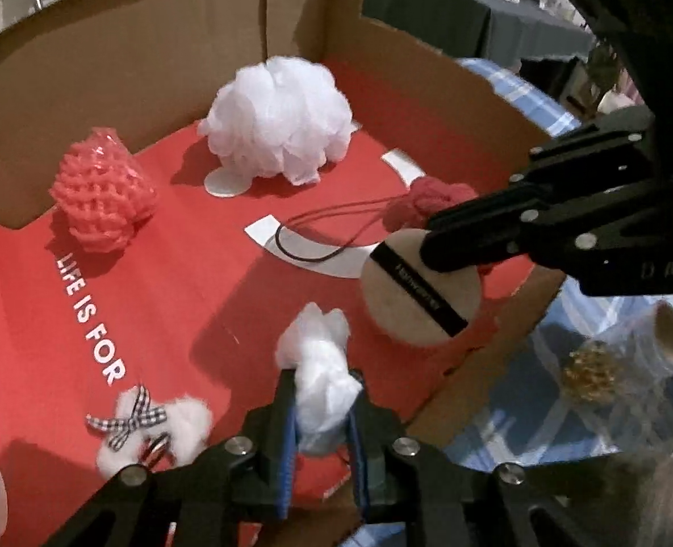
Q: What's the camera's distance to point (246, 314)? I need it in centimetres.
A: Approximately 16.9 centimetres.
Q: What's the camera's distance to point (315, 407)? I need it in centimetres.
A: Approximately 9.6 centimetres.
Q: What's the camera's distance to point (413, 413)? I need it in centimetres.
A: Approximately 14.9 centimetres.
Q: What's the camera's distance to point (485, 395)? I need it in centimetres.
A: Approximately 12.4 centimetres.
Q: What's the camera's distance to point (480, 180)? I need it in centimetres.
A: Approximately 23.0 centimetres.
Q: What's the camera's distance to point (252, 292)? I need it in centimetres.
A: Approximately 17.6 centimetres.
